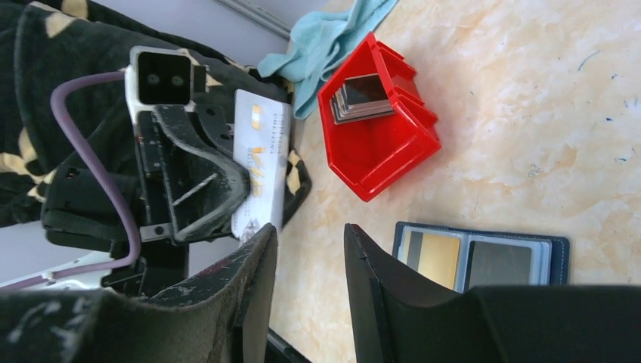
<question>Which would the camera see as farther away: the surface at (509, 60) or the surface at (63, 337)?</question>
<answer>The surface at (509, 60).</answer>
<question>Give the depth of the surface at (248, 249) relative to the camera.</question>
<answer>Roughly 10.7 centimeters.</answer>
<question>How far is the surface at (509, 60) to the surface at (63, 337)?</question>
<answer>Roughly 39.5 centimeters.</answer>
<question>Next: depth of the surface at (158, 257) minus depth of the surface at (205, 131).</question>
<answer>Roughly 7.8 centimeters.</answer>
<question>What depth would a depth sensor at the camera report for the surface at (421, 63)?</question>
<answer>Roughly 43.6 centimeters.</answer>
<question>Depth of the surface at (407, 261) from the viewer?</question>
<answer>Roughly 33.5 centimeters.</answer>
